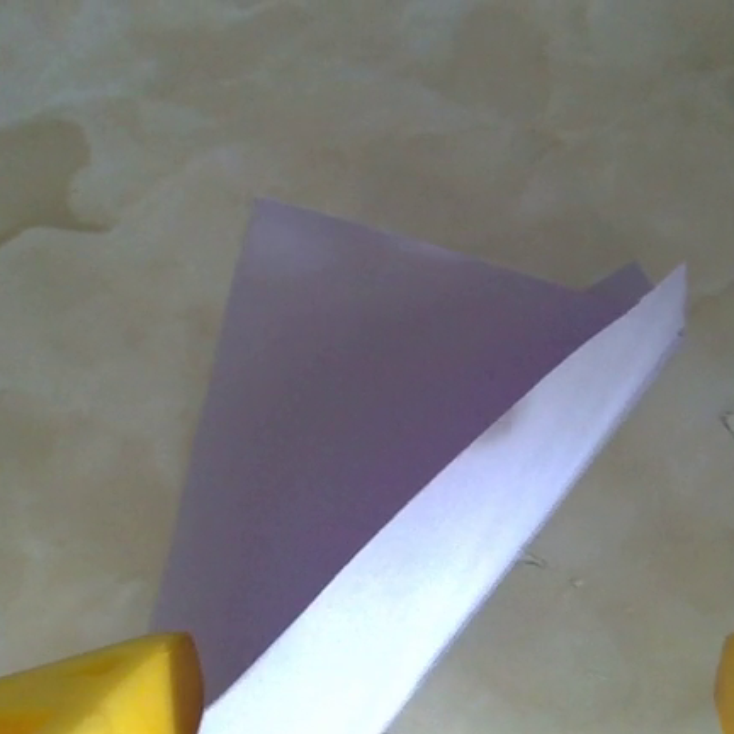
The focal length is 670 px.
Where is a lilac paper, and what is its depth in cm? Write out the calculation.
Position in the image: (376, 349)
Edge pixels: (234, 284), (423, 484)
Apparent size = √((423 - 234)² + (484 - 284)²) = 275 px
True size ≈ 5.6 cm
Depth = focal length × true size / apparent size = 670 × 5.6 / 275 = 13.6 cm
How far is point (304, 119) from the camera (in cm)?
13.6
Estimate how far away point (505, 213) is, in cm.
13.1
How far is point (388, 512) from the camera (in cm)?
12.9
